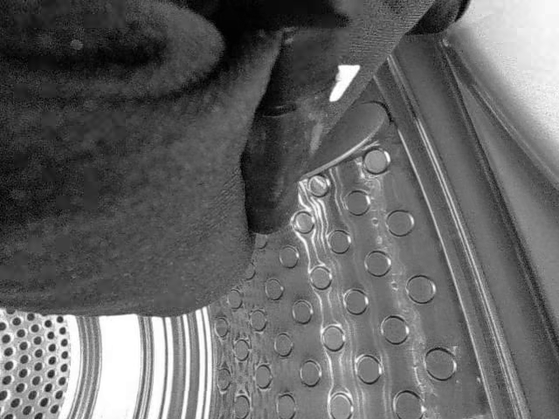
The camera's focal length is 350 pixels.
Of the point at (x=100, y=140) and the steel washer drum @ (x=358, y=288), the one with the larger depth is the steel washer drum @ (x=358, y=288).
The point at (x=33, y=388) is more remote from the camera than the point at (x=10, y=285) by thirty-three centimetres.
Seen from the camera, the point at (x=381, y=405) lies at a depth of twenty-five centimetres.
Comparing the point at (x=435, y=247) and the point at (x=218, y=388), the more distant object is the point at (x=218, y=388).
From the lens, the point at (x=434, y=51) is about twenty centimetres away.
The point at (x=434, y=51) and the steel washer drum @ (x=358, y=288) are seventeen centimetres apart.
